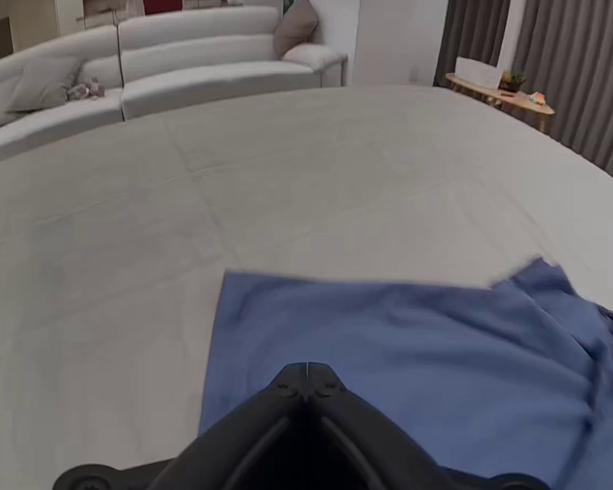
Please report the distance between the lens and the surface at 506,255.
13.7 inches
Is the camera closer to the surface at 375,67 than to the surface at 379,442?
no
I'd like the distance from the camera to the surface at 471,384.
8.8 inches
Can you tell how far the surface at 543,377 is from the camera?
8.7 inches
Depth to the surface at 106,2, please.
126.6 inches
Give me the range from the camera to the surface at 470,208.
16.4 inches
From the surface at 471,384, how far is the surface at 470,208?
11.0 inches
